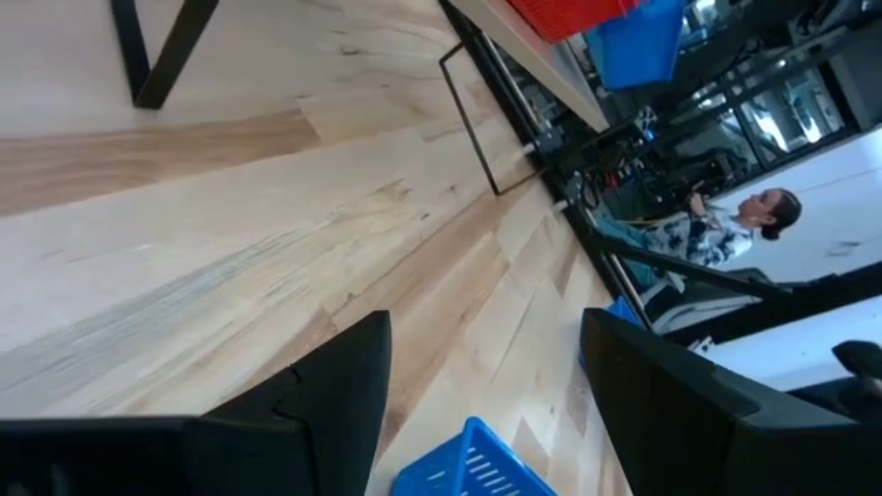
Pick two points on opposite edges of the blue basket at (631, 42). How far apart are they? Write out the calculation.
Physical size ≈ 7.6 cm
Edges: (591, 52), (680, 36)
Apparent size = √((680 - 591)² + (52 - 36)²) = 90 px
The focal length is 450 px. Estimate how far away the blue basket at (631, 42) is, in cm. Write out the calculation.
Distance = focal length × physical size / apparent size = 450 × 7.6 / 90 = 38.0 cm
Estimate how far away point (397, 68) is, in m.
0.484
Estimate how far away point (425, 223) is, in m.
0.389
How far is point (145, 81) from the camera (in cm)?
20.8
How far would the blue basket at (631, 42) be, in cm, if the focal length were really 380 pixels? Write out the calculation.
Distance = focal length × physical size / apparent size = 380 × 7.6 / 90 = 32.1 cm
